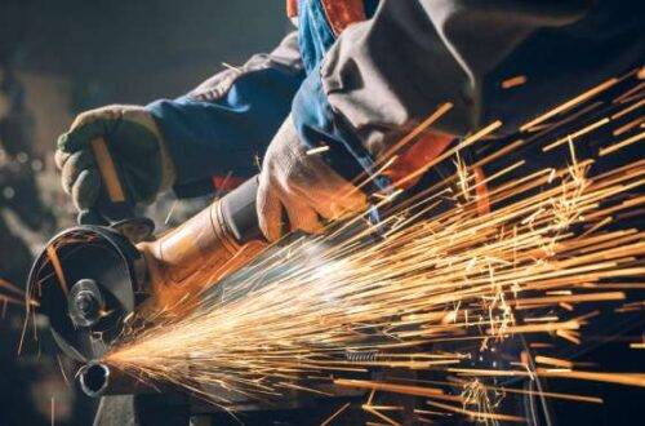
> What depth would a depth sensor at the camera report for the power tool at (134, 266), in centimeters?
It's roughly 99.4 cm from the lens.
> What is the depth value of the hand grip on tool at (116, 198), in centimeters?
109.7 cm, roughly.
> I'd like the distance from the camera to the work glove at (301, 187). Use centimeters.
91.5 cm or so.
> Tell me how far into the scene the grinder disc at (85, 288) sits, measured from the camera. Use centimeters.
About 100.9 cm from the camera.
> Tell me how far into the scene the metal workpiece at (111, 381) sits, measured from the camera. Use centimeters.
The depth is 93.4 cm.
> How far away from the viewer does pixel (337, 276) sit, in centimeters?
Close to 100.7 cm.
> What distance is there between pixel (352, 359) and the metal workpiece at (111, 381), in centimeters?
Roughly 22.4 cm in a straight line.
